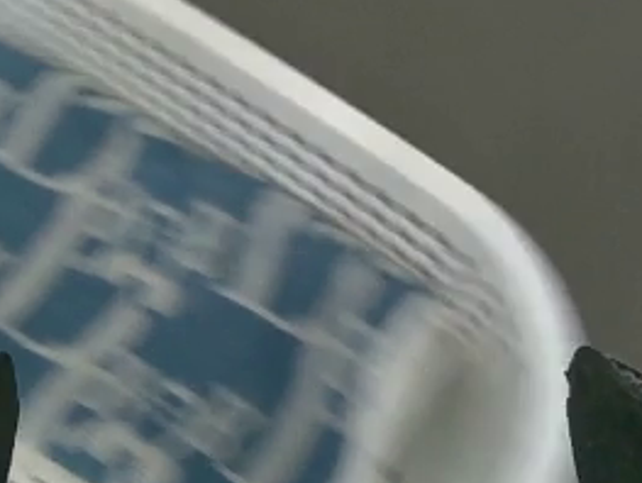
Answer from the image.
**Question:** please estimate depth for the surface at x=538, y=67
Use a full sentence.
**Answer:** From where the picture was taken, the surface at x=538, y=67 is about 38.6 cm away.

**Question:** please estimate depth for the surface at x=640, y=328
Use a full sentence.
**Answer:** From where the picture was taken, the surface at x=640, y=328 is about 34.5 cm away.

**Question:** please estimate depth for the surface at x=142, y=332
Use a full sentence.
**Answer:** From where the picture was taken, the surface at x=142, y=332 is about 33.4 cm away.

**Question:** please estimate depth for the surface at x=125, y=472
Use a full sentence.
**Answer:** From where the picture was taken, the surface at x=125, y=472 is about 31.4 cm away.

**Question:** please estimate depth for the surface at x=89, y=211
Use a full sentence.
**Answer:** From where the picture was taken, the surface at x=89, y=211 is about 35.2 cm away.

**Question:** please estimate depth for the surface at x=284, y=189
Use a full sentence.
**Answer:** From where the picture was taken, the surface at x=284, y=189 is about 32.8 cm away.

